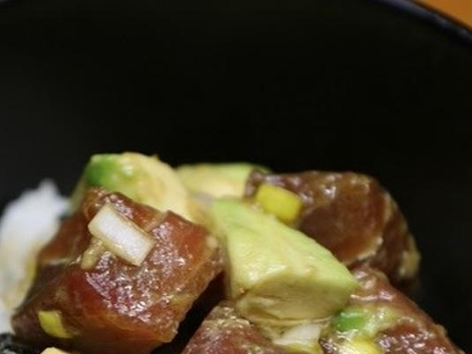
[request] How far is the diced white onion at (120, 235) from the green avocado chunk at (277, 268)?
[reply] Roughly 2.4 cm.
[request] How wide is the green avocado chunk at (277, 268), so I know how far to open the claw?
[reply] Close to 1.5 cm.
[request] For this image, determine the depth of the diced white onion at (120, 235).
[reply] 25.6 cm from the camera.
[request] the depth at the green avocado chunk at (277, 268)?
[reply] Estimated at 25.1 cm.
